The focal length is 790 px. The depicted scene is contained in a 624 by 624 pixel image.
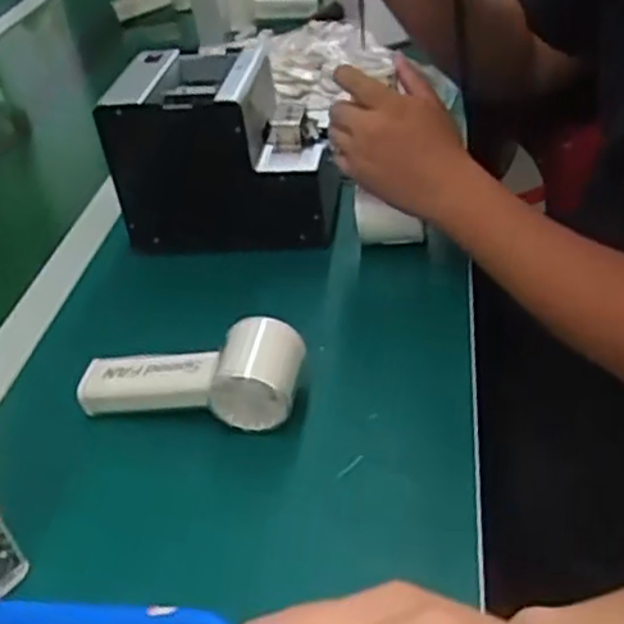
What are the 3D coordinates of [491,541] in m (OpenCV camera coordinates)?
(0.149, 0.190, 0.656)

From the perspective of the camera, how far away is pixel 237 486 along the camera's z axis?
0.548m

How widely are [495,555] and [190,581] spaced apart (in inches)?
9.86

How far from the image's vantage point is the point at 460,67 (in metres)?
0.857

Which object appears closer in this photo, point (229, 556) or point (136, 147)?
point (229, 556)

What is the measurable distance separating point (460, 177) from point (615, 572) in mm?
349

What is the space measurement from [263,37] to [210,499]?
0.720 meters

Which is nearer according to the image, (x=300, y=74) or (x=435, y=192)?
(x=435, y=192)

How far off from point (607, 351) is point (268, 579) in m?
0.284

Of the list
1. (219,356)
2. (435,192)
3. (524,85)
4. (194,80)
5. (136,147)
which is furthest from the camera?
(524,85)

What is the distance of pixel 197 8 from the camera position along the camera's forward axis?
116.8 centimetres

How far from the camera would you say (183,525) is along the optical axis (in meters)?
0.565

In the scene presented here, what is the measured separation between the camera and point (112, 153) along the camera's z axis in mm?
676

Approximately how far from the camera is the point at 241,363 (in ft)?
1.689

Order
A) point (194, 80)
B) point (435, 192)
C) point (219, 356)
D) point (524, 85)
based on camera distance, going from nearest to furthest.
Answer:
point (219, 356) < point (435, 192) < point (194, 80) < point (524, 85)

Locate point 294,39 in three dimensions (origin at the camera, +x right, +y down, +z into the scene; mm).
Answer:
(-23, -355, 1022)

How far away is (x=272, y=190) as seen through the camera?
682mm

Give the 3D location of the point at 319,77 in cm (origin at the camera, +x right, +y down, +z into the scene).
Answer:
(0.9, -28.5, 95.3)

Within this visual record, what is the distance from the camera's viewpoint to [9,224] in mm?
1442

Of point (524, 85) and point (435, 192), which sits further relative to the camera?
point (524, 85)

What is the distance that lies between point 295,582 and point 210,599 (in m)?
0.061

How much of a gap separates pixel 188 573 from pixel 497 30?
59.1 cm

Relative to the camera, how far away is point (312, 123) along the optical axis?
719 millimetres
